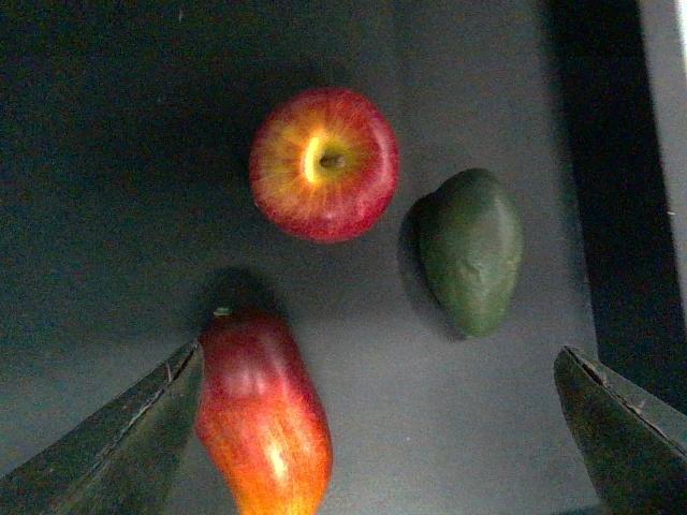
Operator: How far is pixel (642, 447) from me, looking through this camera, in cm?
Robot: 7.4 centimeters
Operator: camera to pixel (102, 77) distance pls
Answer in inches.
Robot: 10.0 inches
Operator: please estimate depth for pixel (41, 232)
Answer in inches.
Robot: 9.4 inches
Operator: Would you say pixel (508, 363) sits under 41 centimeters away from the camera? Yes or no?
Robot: yes
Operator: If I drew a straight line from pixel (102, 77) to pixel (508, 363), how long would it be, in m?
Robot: 0.310 meters
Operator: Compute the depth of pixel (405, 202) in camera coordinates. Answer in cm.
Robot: 27.7 centimeters
